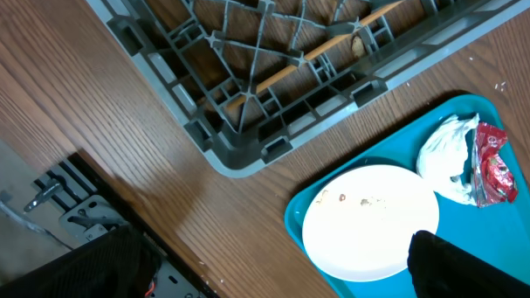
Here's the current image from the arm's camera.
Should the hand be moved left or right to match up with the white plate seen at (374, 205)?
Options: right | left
right

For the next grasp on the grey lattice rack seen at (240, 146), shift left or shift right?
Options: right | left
left

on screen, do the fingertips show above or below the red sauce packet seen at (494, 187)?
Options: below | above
below

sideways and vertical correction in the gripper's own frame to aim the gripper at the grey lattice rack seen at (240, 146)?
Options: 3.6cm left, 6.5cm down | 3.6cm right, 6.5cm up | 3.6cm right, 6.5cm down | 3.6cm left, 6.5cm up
3.6cm left, 6.5cm down

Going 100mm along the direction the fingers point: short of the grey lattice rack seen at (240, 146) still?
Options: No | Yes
Yes

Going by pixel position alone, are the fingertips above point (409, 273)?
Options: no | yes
yes

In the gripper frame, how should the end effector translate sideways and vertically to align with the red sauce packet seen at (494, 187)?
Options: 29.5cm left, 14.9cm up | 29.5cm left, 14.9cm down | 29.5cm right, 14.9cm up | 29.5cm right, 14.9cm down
29.5cm right, 14.9cm down

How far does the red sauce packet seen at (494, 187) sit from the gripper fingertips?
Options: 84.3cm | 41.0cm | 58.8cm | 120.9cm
41.0cm

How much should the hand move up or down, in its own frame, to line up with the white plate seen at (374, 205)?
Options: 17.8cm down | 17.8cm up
17.8cm down

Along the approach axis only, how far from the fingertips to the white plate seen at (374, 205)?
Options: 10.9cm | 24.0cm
24.0cm

